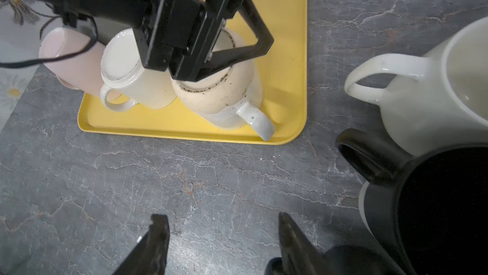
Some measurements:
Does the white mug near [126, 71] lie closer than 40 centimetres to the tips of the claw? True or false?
true
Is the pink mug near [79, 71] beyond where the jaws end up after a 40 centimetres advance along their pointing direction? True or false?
false
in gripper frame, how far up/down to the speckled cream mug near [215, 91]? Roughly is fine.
up by 3 centimetres
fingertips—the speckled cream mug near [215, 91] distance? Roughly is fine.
10 centimetres
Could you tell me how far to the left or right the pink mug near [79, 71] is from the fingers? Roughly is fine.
left by 20 centimetres
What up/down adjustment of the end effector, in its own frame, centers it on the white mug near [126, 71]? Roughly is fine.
up by 3 centimetres
